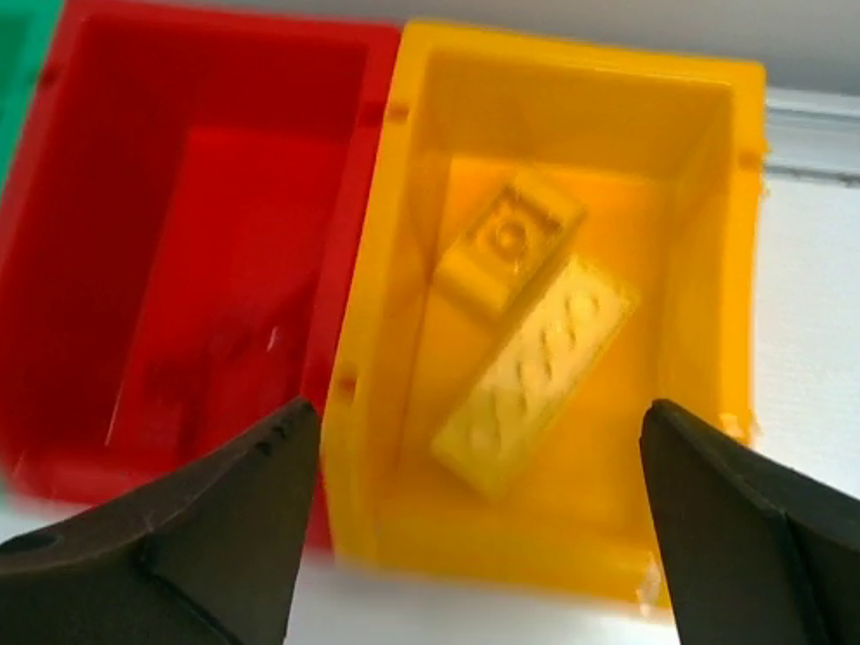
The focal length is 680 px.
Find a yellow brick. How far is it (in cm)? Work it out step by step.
Pixel: (486, 443)
Endpoints: (461, 476), (607, 277)
Span in the image = √((607 - 461)² + (476 - 277)²) = 247 px
Physical span ≈ 9.6 cm
Distance = focal length · physical span / span in the image = 680 · 9.6 / 247 = 26.4 cm
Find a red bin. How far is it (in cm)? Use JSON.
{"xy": [158, 295], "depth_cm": 28.7}
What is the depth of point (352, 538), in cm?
21.9
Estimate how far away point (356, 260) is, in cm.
21.0
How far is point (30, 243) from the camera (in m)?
0.222
